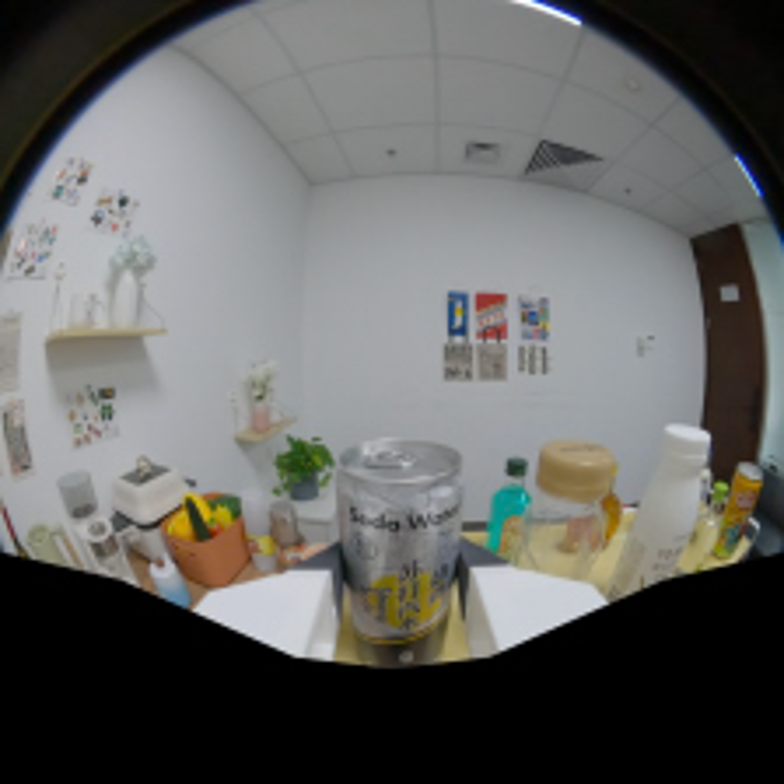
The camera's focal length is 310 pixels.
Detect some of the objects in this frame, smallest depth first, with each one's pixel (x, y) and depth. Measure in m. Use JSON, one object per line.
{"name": "glass jar", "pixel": [565, 530], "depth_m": 0.114}
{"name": "green bottle", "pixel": [505, 519], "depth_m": 0.224}
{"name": "blue white bottle", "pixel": [166, 579], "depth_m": 0.392}
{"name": "orange basket", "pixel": [218, 561], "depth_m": 0.513}
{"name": "white bottle", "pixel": [253, 502], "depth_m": 0.594}
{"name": "green potted plant", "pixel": [306, 467], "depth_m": 1.294}
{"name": "pink vase", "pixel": [260, 411], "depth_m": 1.295}

